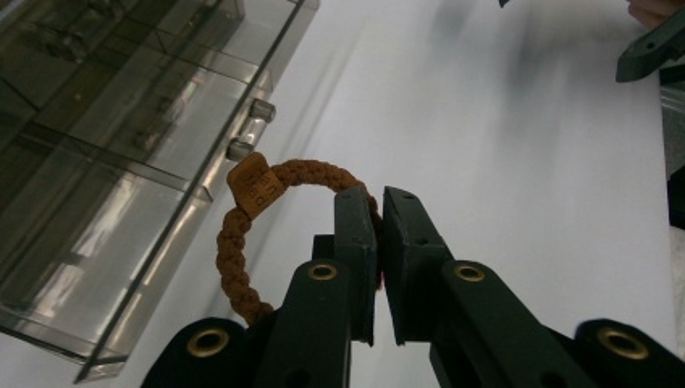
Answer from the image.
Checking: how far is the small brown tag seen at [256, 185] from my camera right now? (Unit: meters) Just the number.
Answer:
0.090
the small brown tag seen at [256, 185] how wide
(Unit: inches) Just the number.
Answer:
0.5
